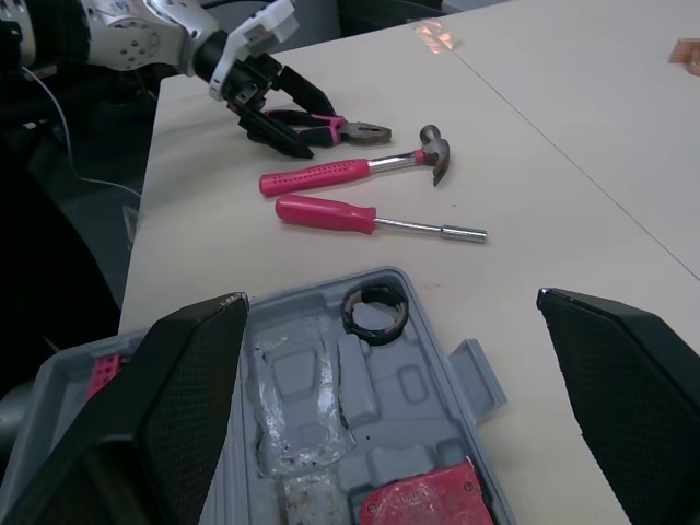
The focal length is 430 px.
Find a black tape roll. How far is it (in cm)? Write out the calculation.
Position in the image: (383, 294)
Endpoints: (346, 298), (403, 328)
Span in the image = √((403 - 346)² + (328 - 298)²) = 64 px
True span ≈ 4.5 cm
Depth = focal length × true span / span in the image = 430 × 4.5 / 64 = 30.2 cm
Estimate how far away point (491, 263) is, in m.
0.33
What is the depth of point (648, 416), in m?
0.07
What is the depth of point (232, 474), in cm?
22.5
